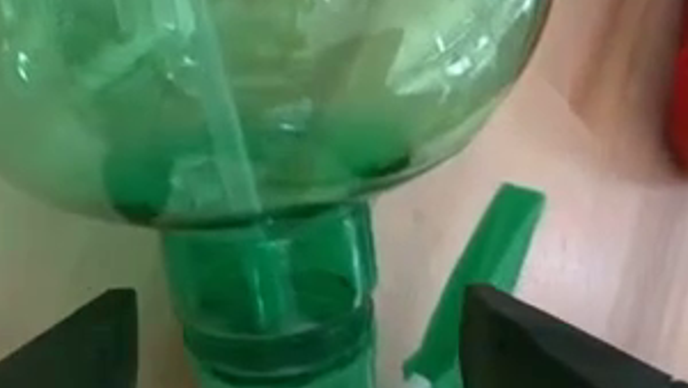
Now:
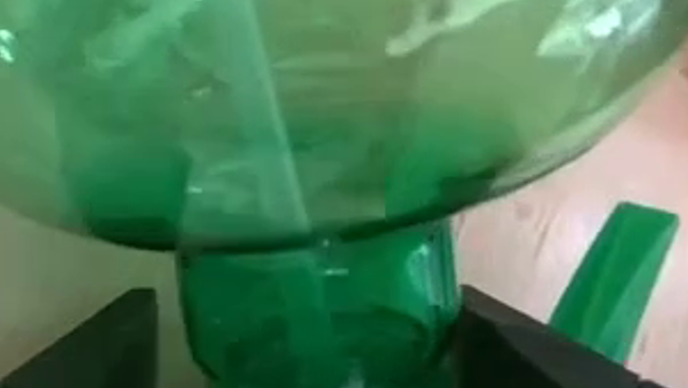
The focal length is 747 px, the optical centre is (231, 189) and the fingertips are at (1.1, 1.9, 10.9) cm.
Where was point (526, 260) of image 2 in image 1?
[424, 253]
